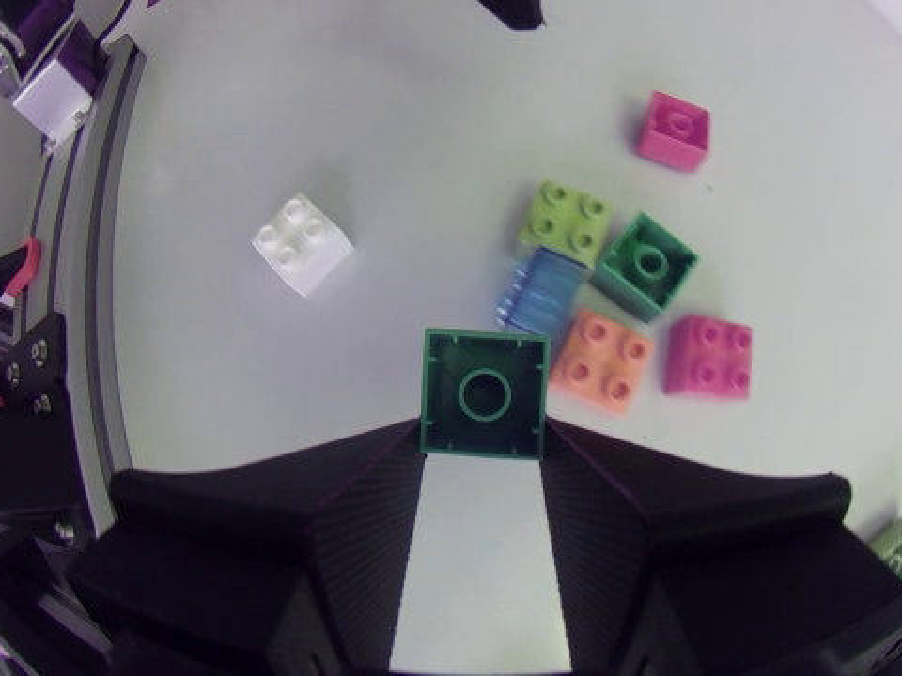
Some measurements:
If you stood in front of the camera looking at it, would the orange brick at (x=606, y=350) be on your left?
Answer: yes
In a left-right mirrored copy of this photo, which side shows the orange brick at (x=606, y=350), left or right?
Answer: left
